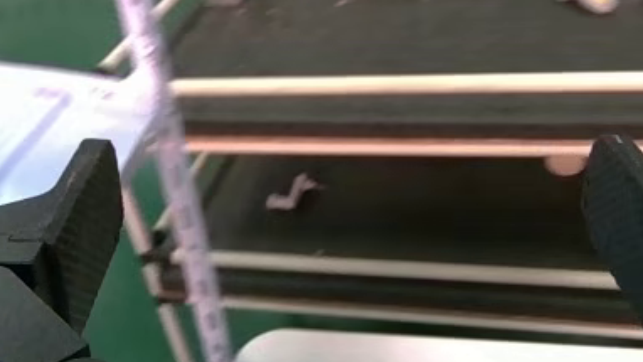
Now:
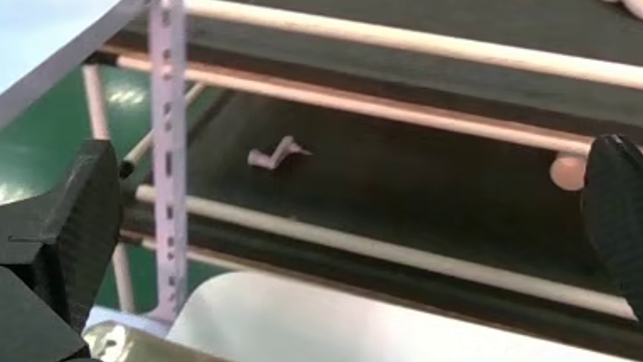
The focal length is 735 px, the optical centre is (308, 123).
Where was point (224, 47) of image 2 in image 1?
[224, 119]
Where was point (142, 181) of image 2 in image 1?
[173, 246]
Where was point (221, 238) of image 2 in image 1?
[252, 283]
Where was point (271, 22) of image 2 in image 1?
[262, 91]
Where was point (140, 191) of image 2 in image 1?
[173, 255]
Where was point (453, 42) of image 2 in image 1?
[425, 81]
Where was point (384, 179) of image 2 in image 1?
[394, 199]
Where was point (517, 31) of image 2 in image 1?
[485, 49]
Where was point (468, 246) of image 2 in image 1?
[480, 249]
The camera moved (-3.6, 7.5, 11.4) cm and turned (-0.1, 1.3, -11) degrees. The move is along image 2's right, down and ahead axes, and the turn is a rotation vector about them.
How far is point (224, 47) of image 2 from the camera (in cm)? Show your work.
Same point in image 1: (224, 119)
Lens distortion: small
With the camera's turn undone = (224, 119) rotated by (0.1, -1.3, 11) degrees = (210, 100)
Parallax in y = 100 - 47 = 53 px
Pixels from centre = 100 - 123 = -23 px
Depth = (focal length · move down - pixels from centre · move ahead) / parallax = (735 · 7.5 - (-23) · 11.4) / 53 = (5512.5 - (-262.2)) / 53 = 5774.7 / 53 = 109.0 cm
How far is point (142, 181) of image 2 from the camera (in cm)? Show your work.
Same point in image 1: (173, 246)
Lens distortion: small
With the camera's turn undone = (173, 246) rotated by (0.1, -1.3, 11) degrees = (135, 216)
Parallax in y = 216 - 181 = 35 px
Pixels from centre = 216 - 123 = 93 px
Depth = (focal length · move down - pixels from centre · move ahead) / parallax = (735 · 7.5 - 93 · 11.4) / 35 = (5512.5 - 1060.2) / 35 = 4452.3 / 35 = 127.2 cm
